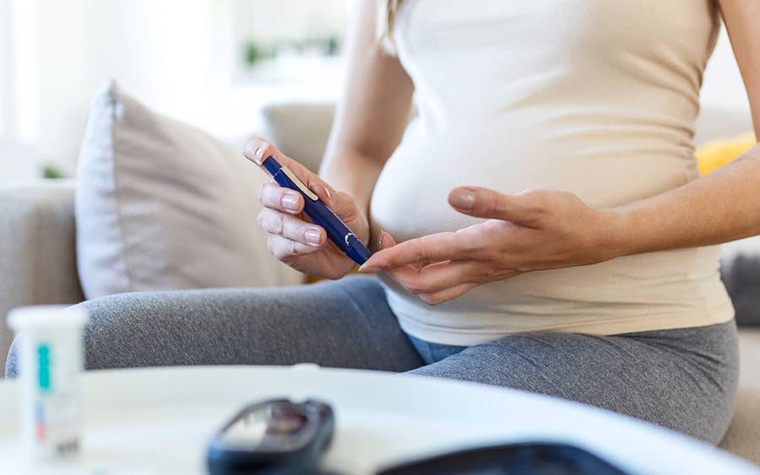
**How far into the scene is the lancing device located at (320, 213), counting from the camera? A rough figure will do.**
0.99m

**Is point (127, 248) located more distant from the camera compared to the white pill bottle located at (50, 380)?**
yes

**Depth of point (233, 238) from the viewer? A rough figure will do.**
1.36m

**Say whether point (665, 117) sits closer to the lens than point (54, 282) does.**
yes

